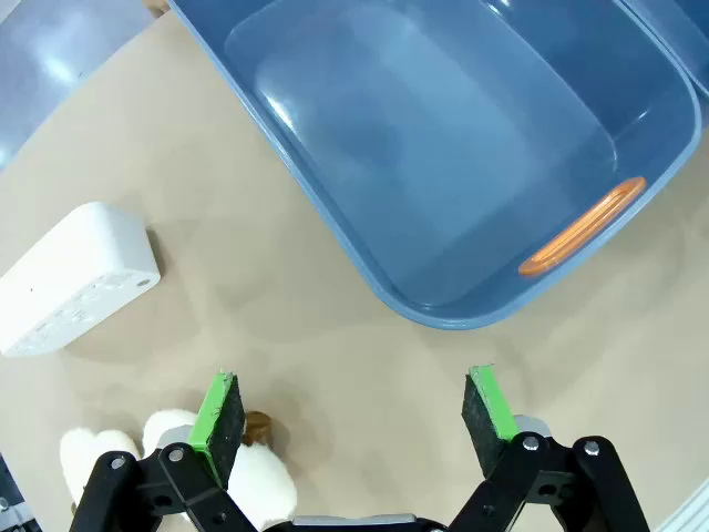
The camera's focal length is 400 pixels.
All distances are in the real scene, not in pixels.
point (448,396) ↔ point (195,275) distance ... 179 millimetres.
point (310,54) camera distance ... 258 millimetres.
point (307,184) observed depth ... 159 millimetres.
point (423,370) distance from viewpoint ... 233 millimetres.
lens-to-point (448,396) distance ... 230 millimetres.
